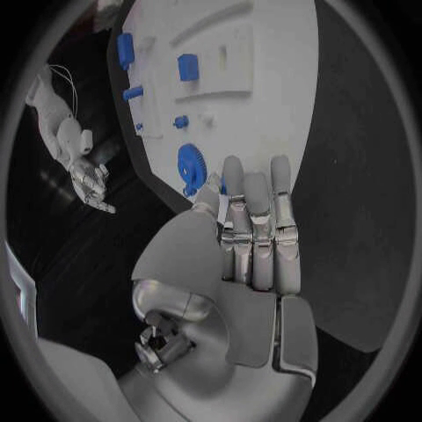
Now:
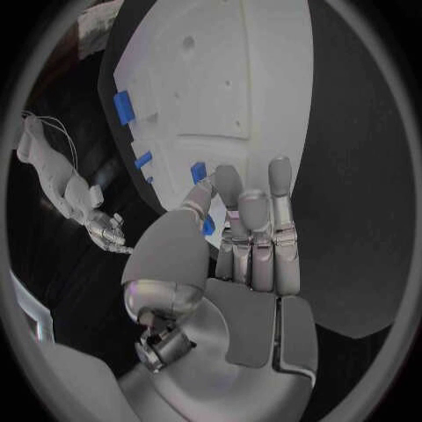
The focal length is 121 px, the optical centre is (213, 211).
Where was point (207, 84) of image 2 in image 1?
out of view
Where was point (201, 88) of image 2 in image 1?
out of view
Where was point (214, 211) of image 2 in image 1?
[204, 140]
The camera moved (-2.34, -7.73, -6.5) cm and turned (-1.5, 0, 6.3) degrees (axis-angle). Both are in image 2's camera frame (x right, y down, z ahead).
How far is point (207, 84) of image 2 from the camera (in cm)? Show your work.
Same point in image 1: out of view, so can't triangulate
Depth ~ 9.1 cm
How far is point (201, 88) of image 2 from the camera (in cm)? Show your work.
Same point in image 1: out of view, so can't triangulate
Depth ~ 9.6 cm
